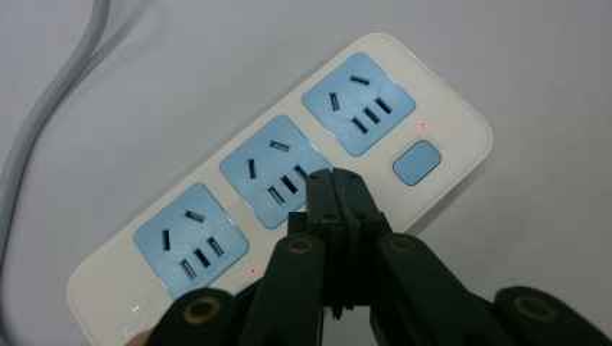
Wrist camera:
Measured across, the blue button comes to 11 mm.
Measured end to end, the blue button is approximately 18 mm.
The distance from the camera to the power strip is 124 mm.
